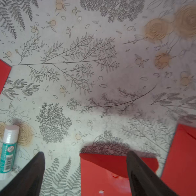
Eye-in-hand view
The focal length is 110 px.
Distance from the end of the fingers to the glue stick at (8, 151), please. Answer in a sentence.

I estimate 153 mm.

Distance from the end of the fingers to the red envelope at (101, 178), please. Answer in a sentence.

I estimate 83 mm.

